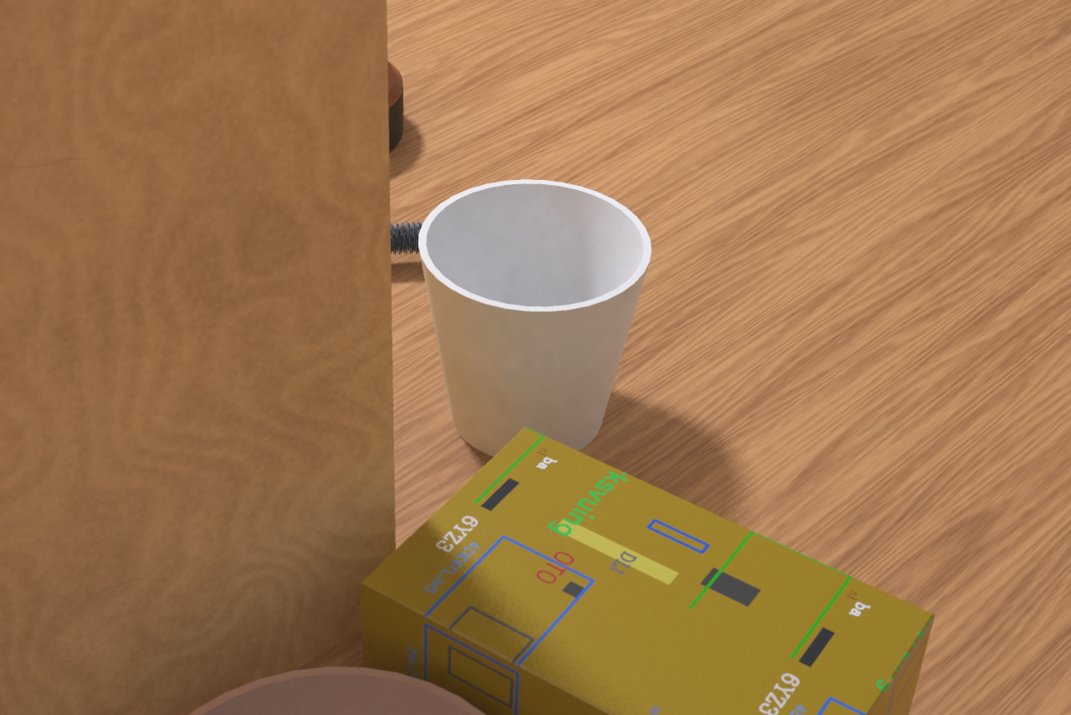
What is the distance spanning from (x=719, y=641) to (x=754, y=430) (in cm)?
18.5

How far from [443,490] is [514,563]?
0.117 meters

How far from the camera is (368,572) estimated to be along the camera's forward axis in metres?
0.601

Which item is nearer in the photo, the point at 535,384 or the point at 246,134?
the point at 246,134

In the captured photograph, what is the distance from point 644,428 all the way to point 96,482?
0.278 metres

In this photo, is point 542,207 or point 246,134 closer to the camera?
point 246,134

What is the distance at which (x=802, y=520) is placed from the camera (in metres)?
0.670

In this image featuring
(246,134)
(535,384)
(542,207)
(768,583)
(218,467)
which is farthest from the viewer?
(542,207)

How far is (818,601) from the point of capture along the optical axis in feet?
1.822

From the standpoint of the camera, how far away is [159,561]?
1.728 feet

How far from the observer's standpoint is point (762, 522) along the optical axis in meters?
0.668

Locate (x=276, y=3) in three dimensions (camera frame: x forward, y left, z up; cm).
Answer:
(44.9, 6.8, 9.3)

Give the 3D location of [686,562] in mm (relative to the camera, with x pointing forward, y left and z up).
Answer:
(567, -50, -68)

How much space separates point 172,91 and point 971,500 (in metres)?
0.383

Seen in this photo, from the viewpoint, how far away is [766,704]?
0.520 meters

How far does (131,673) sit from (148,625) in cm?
1.9

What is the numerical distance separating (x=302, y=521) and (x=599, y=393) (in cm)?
16.0

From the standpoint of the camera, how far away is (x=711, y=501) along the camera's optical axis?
0.677 metres

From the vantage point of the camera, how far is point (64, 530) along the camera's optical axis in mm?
494

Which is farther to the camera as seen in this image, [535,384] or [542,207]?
[542,207]

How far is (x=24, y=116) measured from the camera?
416 mm

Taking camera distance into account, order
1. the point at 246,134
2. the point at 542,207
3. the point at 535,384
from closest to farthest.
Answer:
the point at 246,134, the point at 535,384, the point at 542,207

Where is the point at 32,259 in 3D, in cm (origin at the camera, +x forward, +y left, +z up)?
(43.8, 12.9, 2.5)
